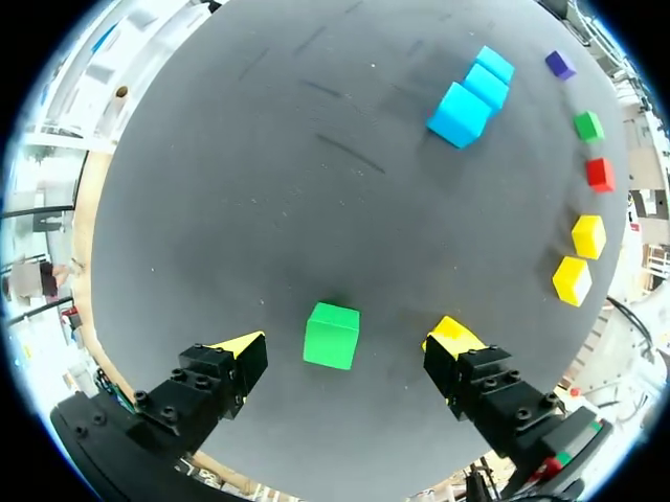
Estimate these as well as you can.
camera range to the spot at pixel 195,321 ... 16 centimeters
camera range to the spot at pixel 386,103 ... 13 centimeters
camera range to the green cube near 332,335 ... 12 centimeters
